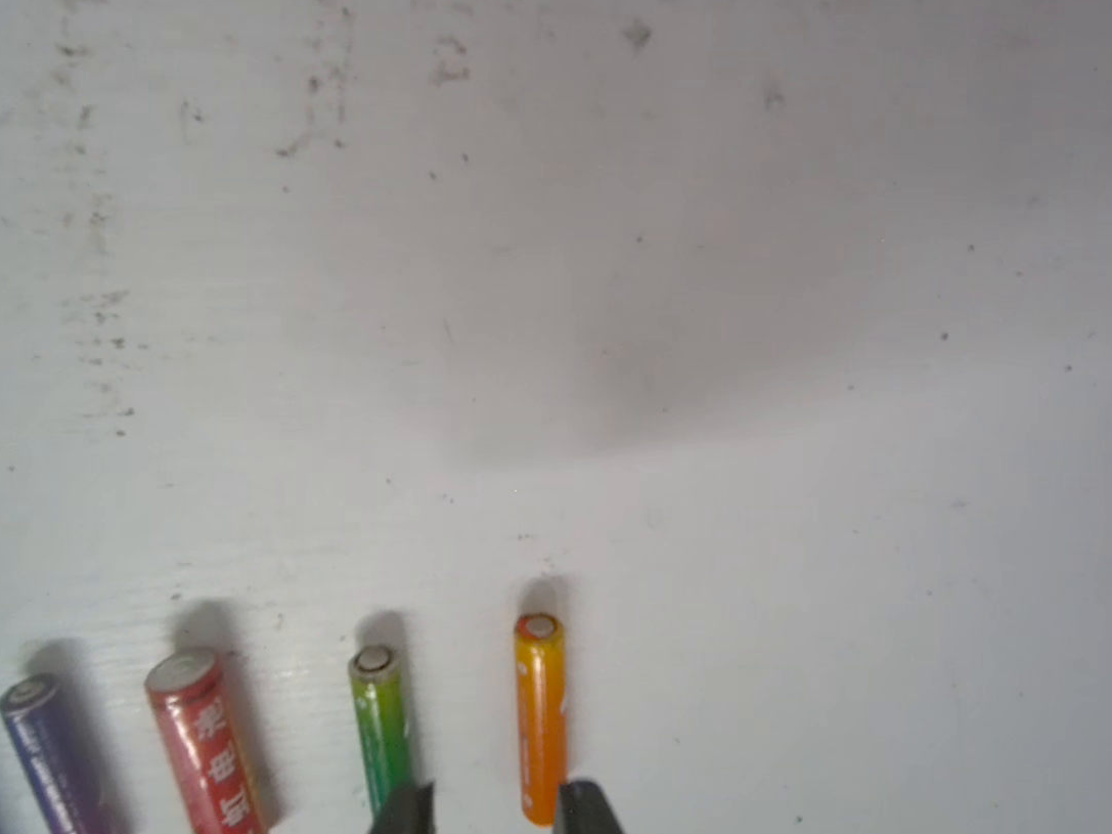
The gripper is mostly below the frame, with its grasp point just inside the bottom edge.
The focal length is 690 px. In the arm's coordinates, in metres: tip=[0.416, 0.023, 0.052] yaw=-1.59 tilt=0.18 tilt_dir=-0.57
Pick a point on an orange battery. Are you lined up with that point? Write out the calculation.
Orange battery: at (540, 721)
Spot straight below the gripper: (457, 623)
Error right in the image ≈ 0.016 m
Error up in the image ≈ -0.018 m
Image right, in the arm's axes = (cos(yaw), sin(yaw)) = (cos(-1.59), sin(-1.59)) = (-0.019, -1.000)
Image up, in the arm's axes = (-sin(yaw), cos(yaw)) = (1.000, -0.019)
Move = error right × image right + error up × image up = 0.016 × (-0.019, -1.000) + (-0.018) × (1.000, -0.019) = (-0.018, -0.016) m
New position = tip + move = (0.416, 0.023) + (-0.018, -0.016) = (0.398, 0.007) m
Distance to move = √((-0.018)² + (-0.016)²) = 0.024 m
Lined up (within 0.02 m)? 0.024 ≥ 0.02, so no
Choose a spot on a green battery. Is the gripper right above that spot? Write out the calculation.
Green battery: at (382, 721)
Spot straight below the gripper: (457, 623)
Error right in the image ≈ -0.016 m
Error up in the image ≈ -0.014 m
Image right, in the arm's axes = (cos(yaw), sin(yaw)) = (cos(-1.59), sin(-1.59)) = (-0.019, -1.000)
Image up, in the arm's axes = (-sin(yaw), cos(yaw)) = (1.000, -0.019)
Move = error right × image right + error up × image up = -0.016 × (-0.019, -1.000) + (-0.014) × (1.000, -0.019) = (-0.014, 0.016) m
New position = tip + move = (0.416, 0.023) + (-0.014, 0.016) = (0.402, 0.039) m
Distance to move = √((-0.014)² + 0.016²) = 0.021 m
Lined up (within 0.02 m)? 0.021 ≥ 0.02, so no
